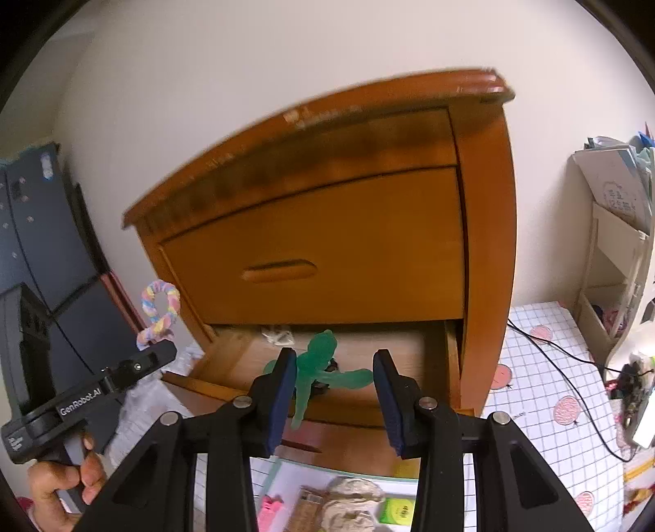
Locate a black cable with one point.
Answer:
(573, 356)

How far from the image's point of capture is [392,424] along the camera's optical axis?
0.074m

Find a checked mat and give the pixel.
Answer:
(544,388)

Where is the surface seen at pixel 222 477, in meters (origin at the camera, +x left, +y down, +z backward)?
(0.024, 0.045, -0.042)

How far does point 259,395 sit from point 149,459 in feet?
0.146

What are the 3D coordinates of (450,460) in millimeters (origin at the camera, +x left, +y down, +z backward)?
(-30, 43, -46)

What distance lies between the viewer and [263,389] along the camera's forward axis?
0.081 metres

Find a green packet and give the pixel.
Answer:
(398, 511)

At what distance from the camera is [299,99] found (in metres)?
0.414

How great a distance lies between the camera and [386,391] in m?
0.086

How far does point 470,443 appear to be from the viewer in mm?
56

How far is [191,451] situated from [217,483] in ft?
0.072

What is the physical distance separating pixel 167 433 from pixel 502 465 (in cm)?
9.2

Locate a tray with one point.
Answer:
[274, 470]

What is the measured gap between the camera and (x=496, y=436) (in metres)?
0.051

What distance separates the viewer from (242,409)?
6.8 centimetres

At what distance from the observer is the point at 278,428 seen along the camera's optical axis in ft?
0.235

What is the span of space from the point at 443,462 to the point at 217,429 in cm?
6.0
